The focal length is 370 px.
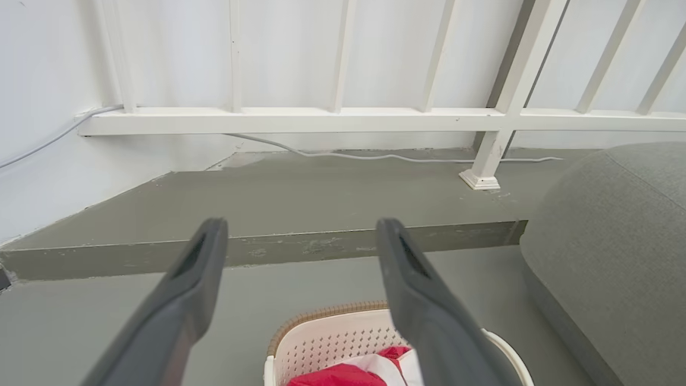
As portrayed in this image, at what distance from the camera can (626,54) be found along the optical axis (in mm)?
959

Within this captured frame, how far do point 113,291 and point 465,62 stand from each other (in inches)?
38.94

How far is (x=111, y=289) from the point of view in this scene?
0.604 m

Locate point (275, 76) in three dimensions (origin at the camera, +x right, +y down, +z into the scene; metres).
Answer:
(-0.167, -0.289, 0.911)

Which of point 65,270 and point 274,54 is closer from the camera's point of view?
point 65,270

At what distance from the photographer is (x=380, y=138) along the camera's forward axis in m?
1.057

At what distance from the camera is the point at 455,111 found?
0.825 meters

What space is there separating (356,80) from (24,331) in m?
0.879

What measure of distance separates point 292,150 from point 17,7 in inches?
24.57

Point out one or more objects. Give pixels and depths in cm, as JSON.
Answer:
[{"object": "basket", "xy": [328, 339], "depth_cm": 50.0}]

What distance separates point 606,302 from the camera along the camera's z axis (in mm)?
536

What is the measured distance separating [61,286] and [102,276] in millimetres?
71

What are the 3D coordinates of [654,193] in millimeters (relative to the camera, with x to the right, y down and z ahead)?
(392, 1, 514)

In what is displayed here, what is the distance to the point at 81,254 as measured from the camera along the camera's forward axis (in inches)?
23.10

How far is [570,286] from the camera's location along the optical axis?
1.940ft

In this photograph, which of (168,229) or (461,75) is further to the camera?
(461,75)

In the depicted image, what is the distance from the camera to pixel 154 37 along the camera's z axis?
26.05 inches
